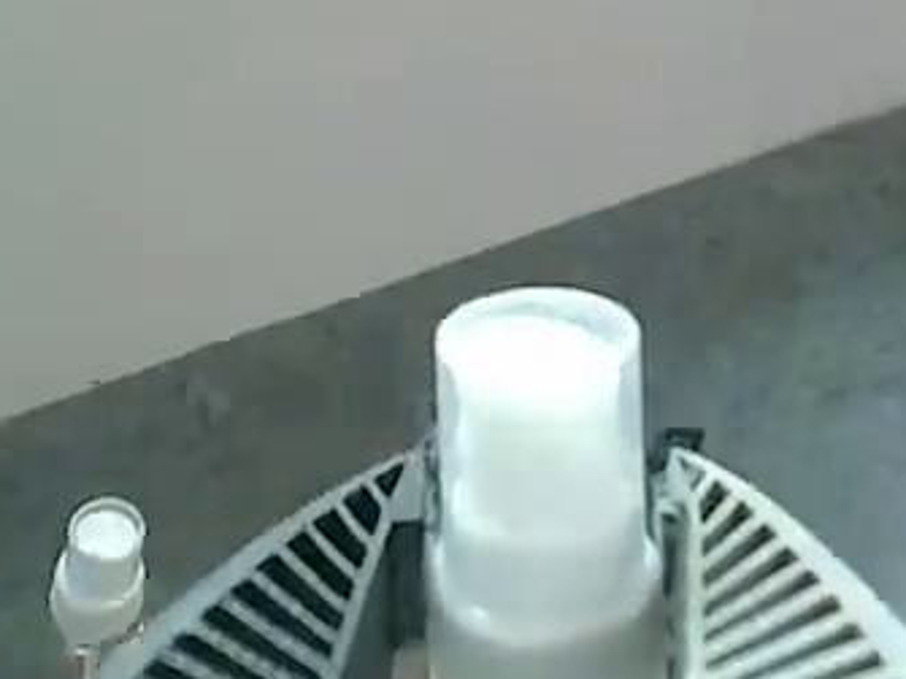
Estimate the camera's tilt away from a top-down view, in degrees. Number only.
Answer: 45
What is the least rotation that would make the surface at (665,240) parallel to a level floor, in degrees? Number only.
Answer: 0
